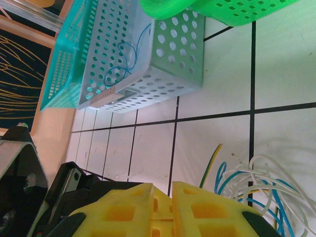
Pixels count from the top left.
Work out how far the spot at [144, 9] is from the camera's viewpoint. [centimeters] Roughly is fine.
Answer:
17 cm
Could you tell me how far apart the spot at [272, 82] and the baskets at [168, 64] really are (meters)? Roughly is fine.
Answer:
0.09 m
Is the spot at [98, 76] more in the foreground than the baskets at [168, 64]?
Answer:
no
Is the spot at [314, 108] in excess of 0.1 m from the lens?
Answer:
yes
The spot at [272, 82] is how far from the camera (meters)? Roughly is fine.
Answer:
0.17 m
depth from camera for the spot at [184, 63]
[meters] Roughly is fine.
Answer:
0.21 m
